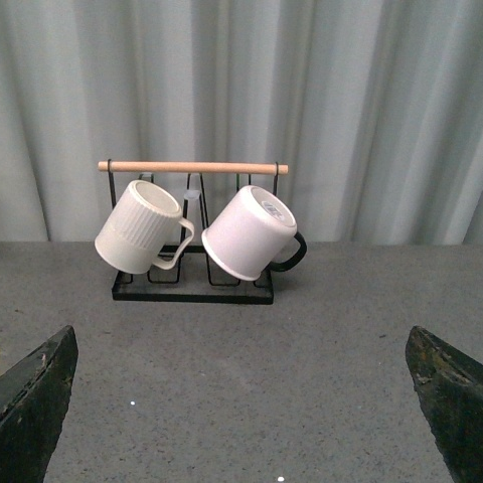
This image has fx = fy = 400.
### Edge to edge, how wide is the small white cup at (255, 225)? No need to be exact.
11 centimeters

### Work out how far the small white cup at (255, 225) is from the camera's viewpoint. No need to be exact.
47 centimeters

